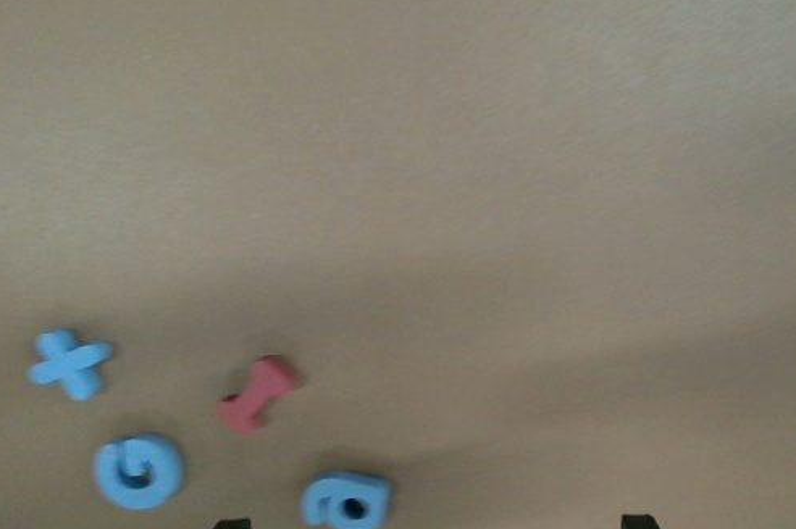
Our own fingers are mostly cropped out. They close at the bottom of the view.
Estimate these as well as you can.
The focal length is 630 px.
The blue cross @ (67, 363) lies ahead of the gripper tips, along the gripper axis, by 0.09 meters.
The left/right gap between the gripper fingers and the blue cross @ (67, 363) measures 0.15 meters left.
